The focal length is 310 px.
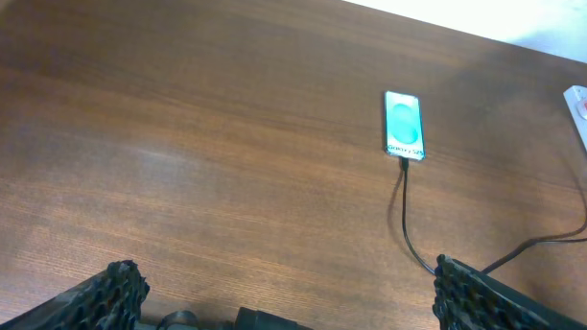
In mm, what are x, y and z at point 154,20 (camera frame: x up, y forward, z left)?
(283, 606, 272)

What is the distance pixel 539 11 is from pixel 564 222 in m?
0.492

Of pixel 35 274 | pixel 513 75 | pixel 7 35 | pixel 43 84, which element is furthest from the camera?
pixel 513 75

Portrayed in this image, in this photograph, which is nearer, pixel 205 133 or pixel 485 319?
pixel 485 319

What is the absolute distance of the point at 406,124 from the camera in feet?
1.888

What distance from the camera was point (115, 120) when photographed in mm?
481

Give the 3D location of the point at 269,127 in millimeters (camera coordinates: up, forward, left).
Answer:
(64, 527, 41)

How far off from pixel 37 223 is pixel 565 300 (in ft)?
2.459

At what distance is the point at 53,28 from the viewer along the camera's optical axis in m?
0.550

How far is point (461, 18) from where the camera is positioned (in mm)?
750

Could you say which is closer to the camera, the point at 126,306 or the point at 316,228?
the point at 126,306

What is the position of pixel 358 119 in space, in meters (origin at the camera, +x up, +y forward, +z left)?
(0.083, 0.571, -0.118)

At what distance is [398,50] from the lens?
2.269ft

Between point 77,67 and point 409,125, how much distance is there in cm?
58.7

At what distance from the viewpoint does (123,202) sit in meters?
0.421

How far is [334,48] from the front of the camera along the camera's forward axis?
0.657 metres

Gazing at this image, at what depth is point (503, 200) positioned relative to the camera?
0.538m

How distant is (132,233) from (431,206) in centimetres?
44.7

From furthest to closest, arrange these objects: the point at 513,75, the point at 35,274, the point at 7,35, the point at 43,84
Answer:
1. the point at 513,75
2. the point at 7,35
3. the point at 43,84
4. the point at 35,274

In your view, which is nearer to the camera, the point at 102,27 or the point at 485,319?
the point at 485,319

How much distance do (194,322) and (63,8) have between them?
616mm

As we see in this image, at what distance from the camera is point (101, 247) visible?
0.390m

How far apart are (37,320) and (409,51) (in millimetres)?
763
